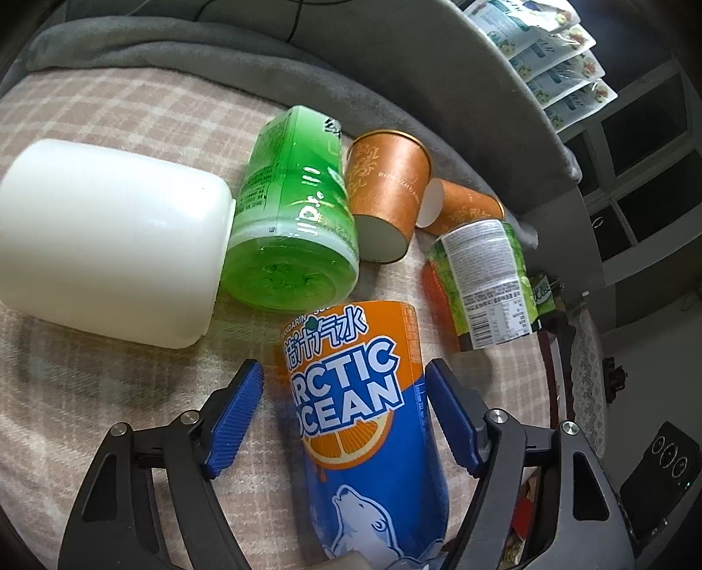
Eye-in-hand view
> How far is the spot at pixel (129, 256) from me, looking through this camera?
2.3 inches
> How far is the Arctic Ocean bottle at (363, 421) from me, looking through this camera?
3.5 inches
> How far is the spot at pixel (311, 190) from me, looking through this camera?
4.3 inches
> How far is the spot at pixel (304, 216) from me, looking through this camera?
3.9 inches
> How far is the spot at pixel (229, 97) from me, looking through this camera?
7.2 inches
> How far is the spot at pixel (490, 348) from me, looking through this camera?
10.4 inches
